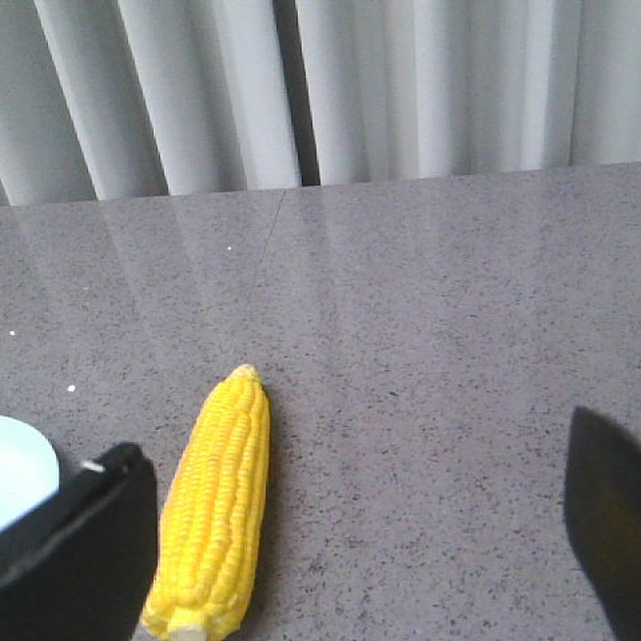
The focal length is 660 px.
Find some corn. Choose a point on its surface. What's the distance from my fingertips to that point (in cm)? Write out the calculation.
Where the fingertips would meet: at (369, 485), depth ≈ 11.7 cm
Corn: at (198, 600), depth ≈ 28.0 cm
Forward = object depth - fingertip depth = 28.0 - 11.7 = 16.3 cm
Right of the fingertips ≈ -6.8 cm
Down from the fingertips ≈ 9.3 cm
Straight-line distance = sqrt(forward^2 + right^2 + down^2) = sqrt(16.3^2 + (-6.8)^2 + 9.3^2) = 20.0 cm
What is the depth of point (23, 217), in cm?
75.4
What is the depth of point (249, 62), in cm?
68.8
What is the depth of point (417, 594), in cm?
31.8
